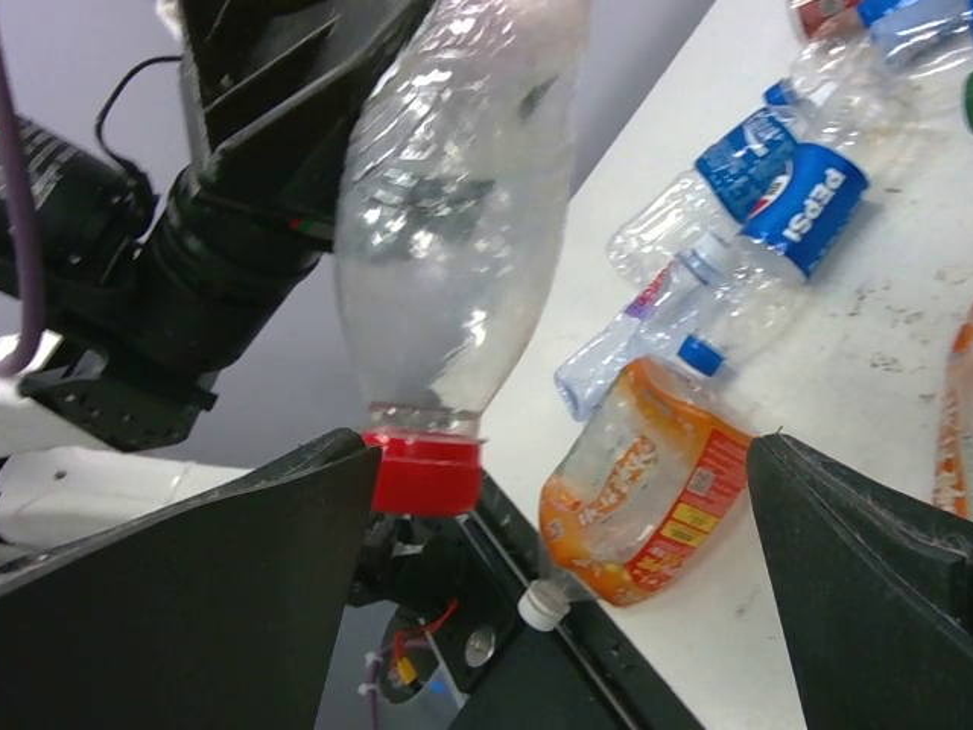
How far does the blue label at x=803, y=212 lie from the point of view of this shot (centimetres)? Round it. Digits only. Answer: 43
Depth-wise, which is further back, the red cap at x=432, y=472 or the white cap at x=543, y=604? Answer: white cap
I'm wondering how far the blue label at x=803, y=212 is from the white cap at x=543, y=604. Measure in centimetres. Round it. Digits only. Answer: 31
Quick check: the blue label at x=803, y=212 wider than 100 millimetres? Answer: nope
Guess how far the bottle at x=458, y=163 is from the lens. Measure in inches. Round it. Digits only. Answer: 6
